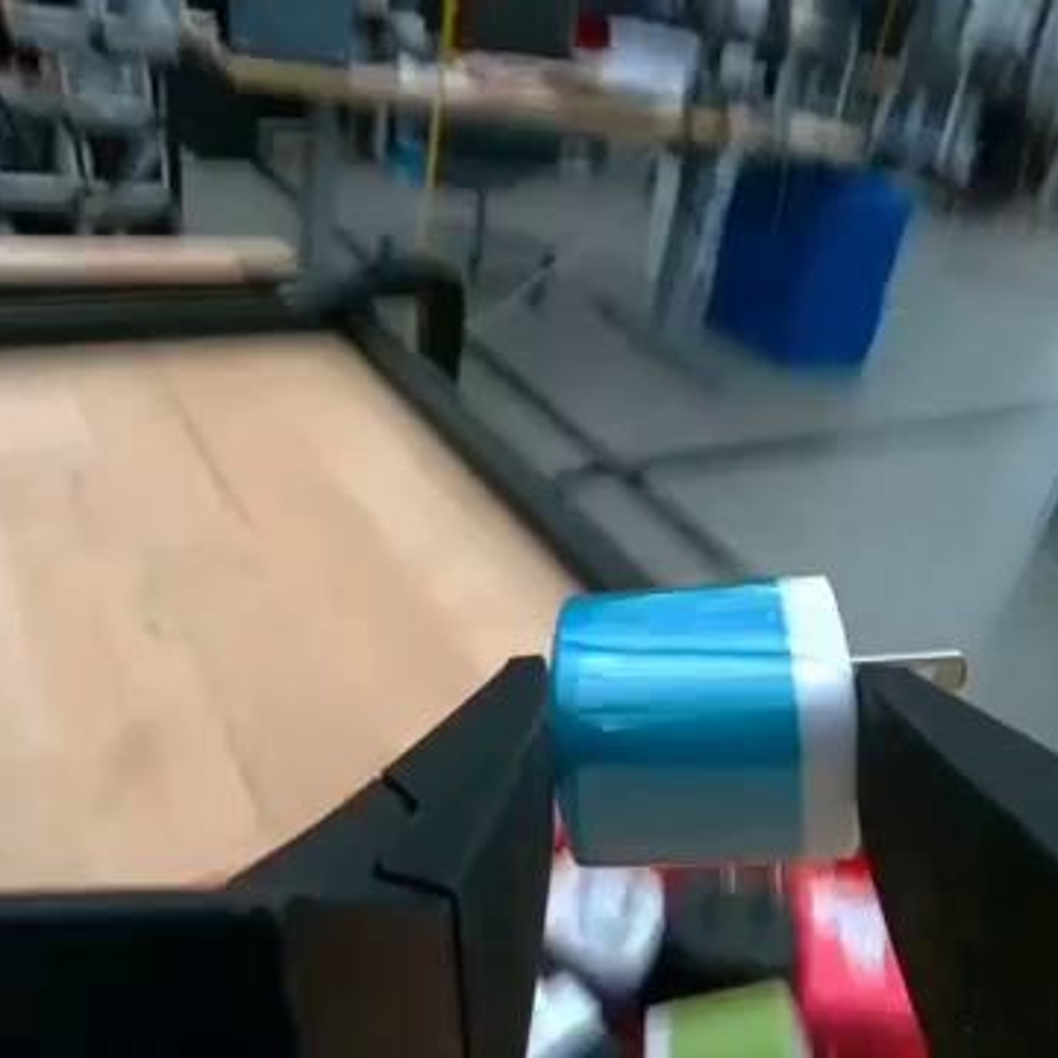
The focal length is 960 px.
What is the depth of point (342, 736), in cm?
31.5
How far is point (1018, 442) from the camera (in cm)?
295.9
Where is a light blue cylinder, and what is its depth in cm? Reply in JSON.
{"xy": [703, 703], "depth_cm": 9.6}
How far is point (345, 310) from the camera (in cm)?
59.0
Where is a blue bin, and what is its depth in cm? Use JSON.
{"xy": [815, 221], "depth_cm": 284.8}
